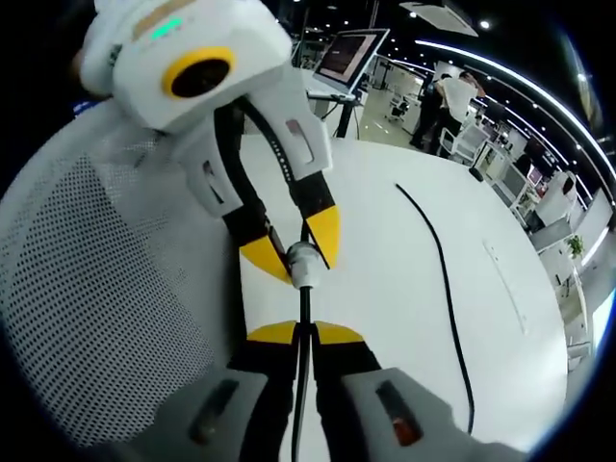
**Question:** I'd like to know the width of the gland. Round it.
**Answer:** 2 centimeters

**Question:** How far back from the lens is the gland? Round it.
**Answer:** 13 centimeters

